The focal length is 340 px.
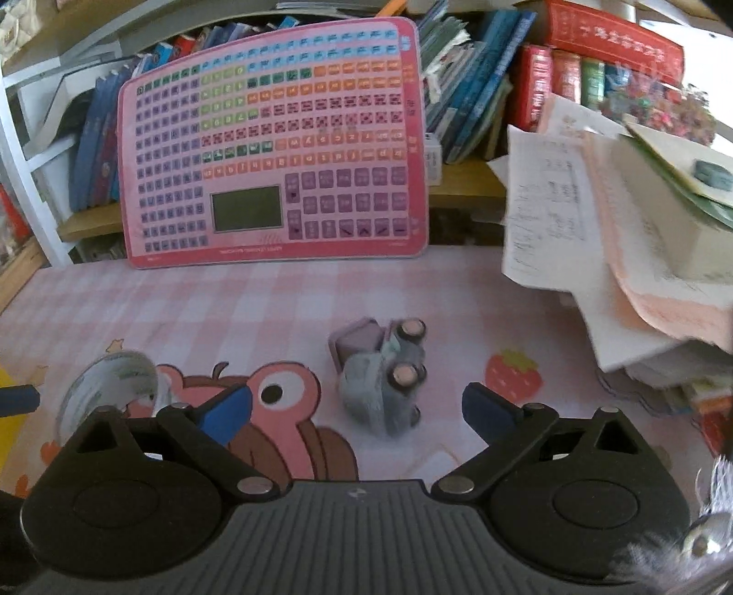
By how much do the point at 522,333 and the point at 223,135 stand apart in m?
0.295

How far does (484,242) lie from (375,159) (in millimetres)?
125

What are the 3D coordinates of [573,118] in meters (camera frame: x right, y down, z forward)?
(0.220, -0.189, 0.256)

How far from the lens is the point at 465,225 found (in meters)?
0.313

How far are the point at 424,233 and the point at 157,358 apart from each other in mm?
236

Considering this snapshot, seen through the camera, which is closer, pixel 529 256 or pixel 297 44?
pixel 529 256

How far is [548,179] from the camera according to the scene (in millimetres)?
202

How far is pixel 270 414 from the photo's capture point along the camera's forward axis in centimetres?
18.9

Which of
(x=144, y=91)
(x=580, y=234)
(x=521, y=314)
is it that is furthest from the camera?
(x=144, y=91)

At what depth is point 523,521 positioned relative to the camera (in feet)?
0.142

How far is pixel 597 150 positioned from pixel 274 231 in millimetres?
287

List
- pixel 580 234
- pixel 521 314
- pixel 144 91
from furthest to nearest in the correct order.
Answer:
pixel 144 91
pixel 521 314
pixel 580 234

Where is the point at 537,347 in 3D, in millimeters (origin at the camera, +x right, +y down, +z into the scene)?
(121, 28, 204)

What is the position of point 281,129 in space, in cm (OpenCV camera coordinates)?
(-6.3, -14.9, 25.9)

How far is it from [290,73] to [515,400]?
301mm

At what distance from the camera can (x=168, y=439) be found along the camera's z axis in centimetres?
7.1

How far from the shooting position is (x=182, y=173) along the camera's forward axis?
28.1cm

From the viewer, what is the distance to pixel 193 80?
248 millimetres

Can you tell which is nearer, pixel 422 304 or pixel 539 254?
pixel 539 254

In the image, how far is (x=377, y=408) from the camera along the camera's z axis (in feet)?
0.499

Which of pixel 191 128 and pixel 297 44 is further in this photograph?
pixel 191 128

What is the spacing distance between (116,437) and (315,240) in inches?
9.59

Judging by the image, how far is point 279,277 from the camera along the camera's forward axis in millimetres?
285
